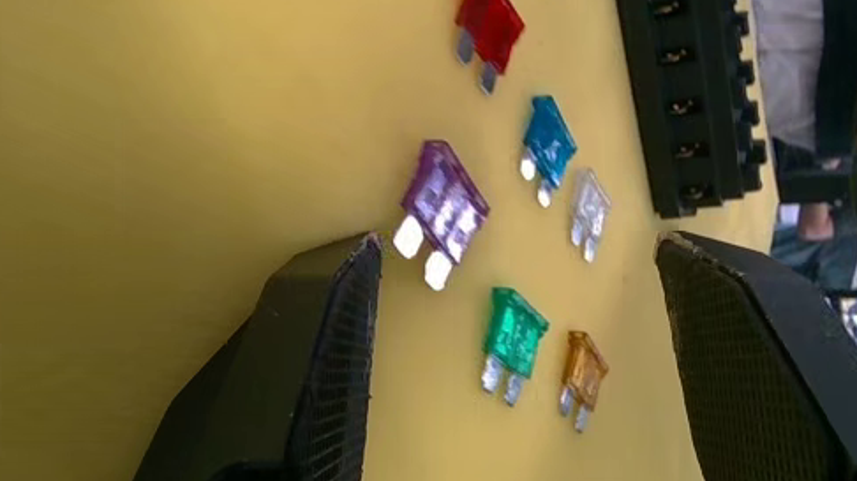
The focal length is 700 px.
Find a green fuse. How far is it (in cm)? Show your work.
Position in the image: (517, 326)
Edge pixels: (506, 402), (521, 297)
Span in the image = sqrt((521 - 506)^2 + (402 - 297)^2) = 106 px
Actual span ≈ 2.0 cm
Distance from the camera = focal length * actual span / span in the image = 700 * 2.0 / 106 = 13.2 cm
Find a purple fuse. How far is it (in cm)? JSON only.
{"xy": [447, 210], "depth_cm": 11.7}
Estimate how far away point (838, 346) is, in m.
0.064
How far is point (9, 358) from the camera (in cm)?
6.1
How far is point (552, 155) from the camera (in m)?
0.157
